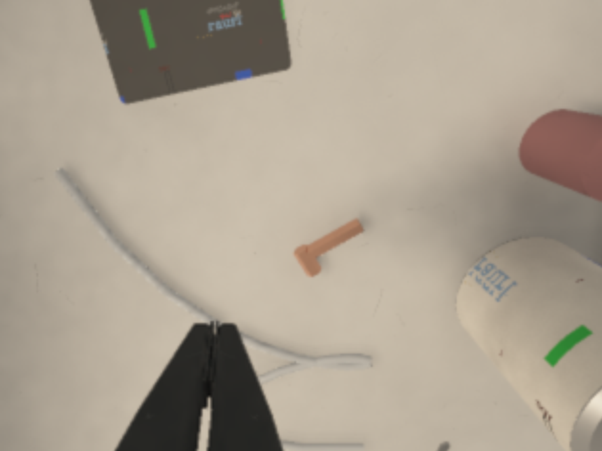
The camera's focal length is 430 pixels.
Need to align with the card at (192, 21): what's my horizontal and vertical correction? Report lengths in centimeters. Left by 1.4 cm, then up by 10.0 cm.
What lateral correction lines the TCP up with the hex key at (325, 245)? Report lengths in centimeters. Right by 5.5 cm.
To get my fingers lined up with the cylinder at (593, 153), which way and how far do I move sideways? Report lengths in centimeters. Right by 15.9 cm.
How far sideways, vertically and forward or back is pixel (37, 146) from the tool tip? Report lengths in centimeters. Left by 9.7 cm, then up by 4.4 cm, then forward by 10.3 cm.
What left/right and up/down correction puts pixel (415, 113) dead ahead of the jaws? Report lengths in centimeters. Right by 9.7 cm, then up by 5.9 cm.
